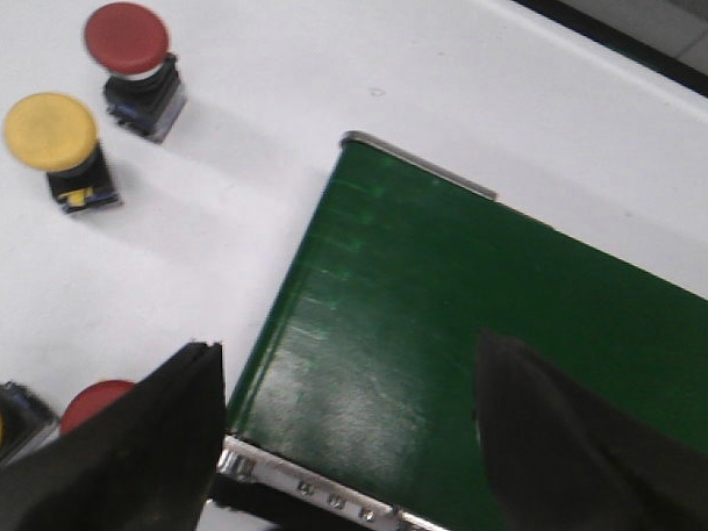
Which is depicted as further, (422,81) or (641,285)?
(422,81)

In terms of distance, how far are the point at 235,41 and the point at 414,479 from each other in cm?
27.6

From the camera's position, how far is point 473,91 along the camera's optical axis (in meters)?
0.38

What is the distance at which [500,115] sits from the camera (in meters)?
0.38

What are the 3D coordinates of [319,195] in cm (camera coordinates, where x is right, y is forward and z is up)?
(-2.1, 34.2, 4.2)

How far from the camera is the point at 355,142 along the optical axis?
10.97 inches

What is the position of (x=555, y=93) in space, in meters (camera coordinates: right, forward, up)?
(0.138, 0.390, 0.118)

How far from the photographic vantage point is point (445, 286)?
0.27 meters

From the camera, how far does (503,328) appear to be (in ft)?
0.89

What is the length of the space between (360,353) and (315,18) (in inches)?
9.25

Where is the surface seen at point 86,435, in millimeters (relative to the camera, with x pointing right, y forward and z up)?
(-36, 79, -23)

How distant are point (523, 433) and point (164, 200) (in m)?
0.27

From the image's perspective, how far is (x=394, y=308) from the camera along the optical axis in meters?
0.26

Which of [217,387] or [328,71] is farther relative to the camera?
[328,71]

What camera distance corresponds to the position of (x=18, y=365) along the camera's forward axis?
291 millimetres

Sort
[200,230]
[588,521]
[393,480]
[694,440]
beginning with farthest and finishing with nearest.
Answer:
[200,230] → [694,440] → [393,480] → [588,521]

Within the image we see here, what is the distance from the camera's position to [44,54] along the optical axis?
0.33m

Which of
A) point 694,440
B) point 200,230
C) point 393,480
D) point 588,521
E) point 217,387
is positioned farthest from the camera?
point 200,230

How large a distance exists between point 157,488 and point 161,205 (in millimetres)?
260

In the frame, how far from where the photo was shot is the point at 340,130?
35.4 centimetres

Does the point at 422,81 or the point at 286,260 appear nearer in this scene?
the point at 286,260

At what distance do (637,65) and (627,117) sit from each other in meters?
0.04

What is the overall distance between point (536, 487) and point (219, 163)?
0.28m
